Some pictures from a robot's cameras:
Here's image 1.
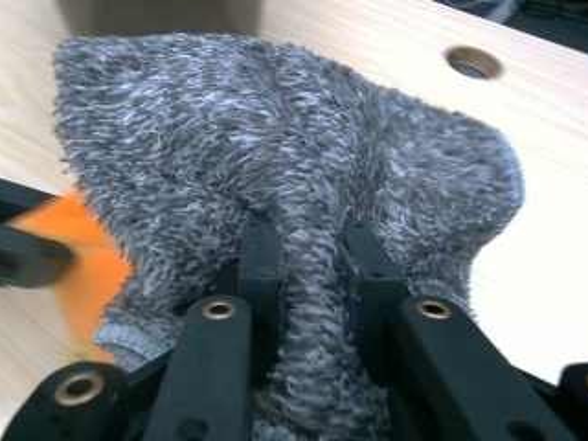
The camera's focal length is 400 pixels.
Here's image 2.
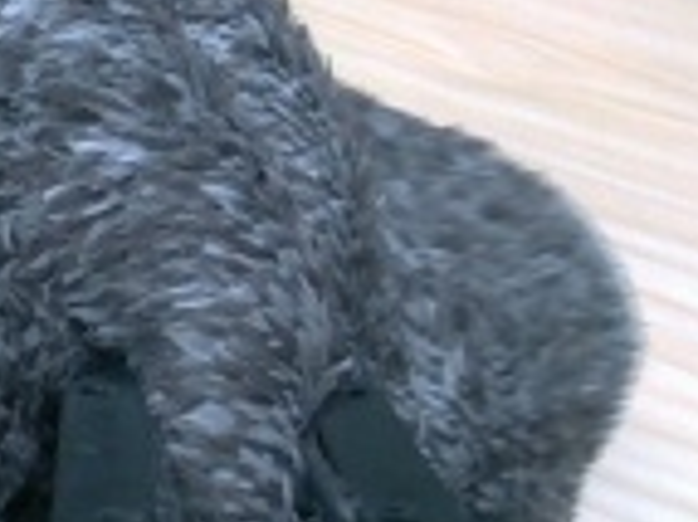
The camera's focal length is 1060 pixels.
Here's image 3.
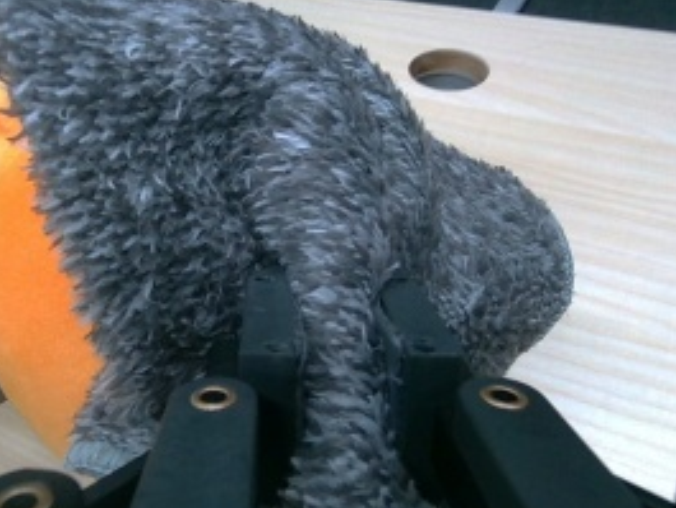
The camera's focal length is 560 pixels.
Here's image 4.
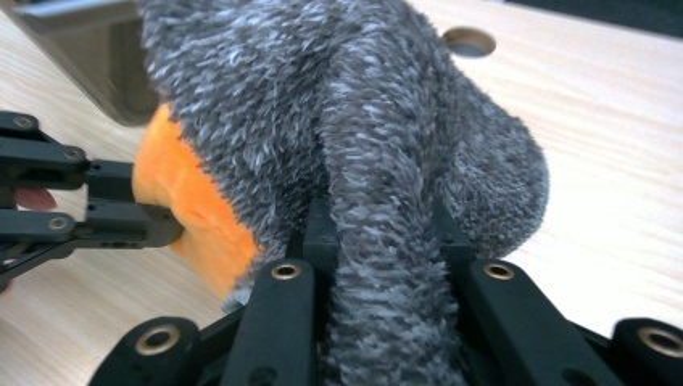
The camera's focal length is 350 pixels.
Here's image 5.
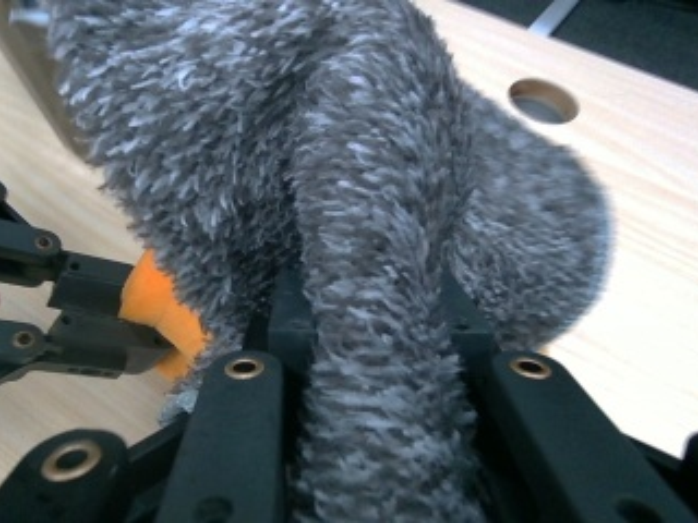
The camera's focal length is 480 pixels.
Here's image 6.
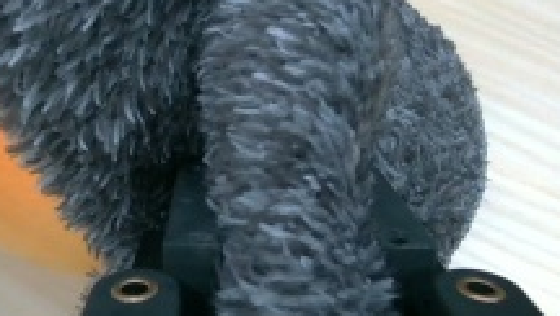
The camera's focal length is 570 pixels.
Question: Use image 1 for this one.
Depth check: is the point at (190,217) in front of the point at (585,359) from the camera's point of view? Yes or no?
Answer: yes

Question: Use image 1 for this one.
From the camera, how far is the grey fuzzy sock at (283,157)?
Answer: Maybe 0.097 meters.

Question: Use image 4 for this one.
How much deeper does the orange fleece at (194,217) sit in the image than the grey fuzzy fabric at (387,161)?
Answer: Close to 0.044 meters.

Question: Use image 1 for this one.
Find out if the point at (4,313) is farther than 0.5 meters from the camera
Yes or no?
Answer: no

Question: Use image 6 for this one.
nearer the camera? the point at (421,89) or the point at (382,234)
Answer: Looks like the point at (382,234).

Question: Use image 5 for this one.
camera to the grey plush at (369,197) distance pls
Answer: About 0.078 meters from the camera.

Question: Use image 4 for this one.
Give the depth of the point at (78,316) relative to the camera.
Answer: Maybe 0.193 meters.

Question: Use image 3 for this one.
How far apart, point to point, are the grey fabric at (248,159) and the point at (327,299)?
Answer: They're about 0.031 meters apart.

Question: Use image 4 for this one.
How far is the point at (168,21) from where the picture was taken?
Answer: Looks like 0.084 meters.

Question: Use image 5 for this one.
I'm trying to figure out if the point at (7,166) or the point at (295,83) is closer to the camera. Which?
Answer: Going with the point at (295,83).

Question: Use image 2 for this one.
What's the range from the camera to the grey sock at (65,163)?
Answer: I'd say 0.098 meters.

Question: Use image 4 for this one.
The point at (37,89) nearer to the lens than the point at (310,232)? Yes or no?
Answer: no

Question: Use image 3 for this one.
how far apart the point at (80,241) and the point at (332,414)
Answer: I'd say 0.048 meters.

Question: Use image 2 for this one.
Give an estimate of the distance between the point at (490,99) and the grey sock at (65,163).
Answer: Roughly 0.211 meters in a straight line.

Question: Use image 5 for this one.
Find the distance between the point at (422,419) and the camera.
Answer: Roughly 0.067 meters from the viewpoint.

